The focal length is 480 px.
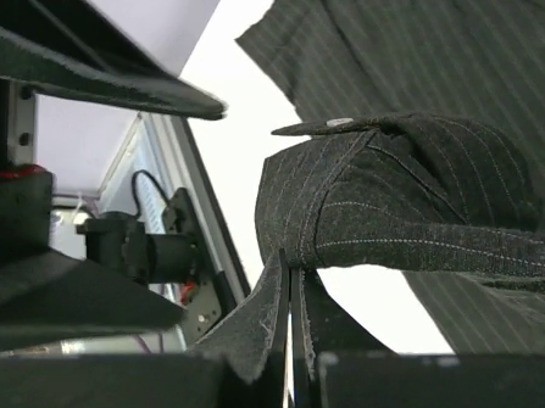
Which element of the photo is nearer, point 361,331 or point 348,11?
point 361,331

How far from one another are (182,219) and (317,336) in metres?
0.57

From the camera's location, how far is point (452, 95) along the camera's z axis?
13.45 inches

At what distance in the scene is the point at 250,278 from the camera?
0.54 meters

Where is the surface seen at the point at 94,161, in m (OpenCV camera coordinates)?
(-0.318, -0.077, 0.872)

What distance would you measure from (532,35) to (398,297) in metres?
0.21

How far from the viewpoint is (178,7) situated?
2.266 ft

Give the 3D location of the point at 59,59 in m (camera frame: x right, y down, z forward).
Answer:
(-0.064, -0.043, 0.145)

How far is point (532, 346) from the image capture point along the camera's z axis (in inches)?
11.16

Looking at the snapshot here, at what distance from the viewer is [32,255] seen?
0.22 m

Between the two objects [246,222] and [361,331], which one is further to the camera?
[246,222]

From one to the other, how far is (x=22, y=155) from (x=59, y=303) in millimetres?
66

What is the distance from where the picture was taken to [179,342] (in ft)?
2.05

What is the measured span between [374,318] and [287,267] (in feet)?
0.94

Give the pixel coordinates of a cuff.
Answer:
(399, 197)

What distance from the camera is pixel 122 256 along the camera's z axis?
0.53 metres

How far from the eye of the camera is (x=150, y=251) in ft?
1.86

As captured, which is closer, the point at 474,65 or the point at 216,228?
the point at 474,65
